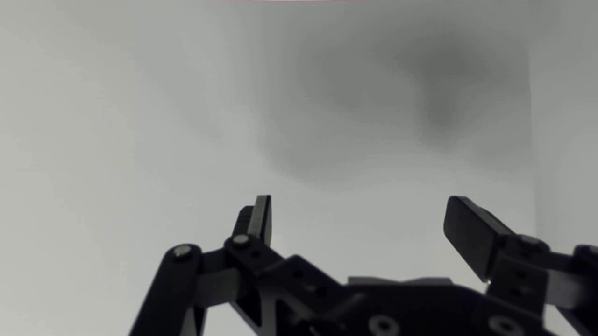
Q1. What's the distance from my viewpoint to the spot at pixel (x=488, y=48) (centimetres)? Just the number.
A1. 29.6

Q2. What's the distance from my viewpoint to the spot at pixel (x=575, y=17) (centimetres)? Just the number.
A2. 30.5

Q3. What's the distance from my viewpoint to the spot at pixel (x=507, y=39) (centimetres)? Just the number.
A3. 29.9

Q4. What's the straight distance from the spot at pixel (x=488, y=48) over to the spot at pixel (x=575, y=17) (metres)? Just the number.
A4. 0.095

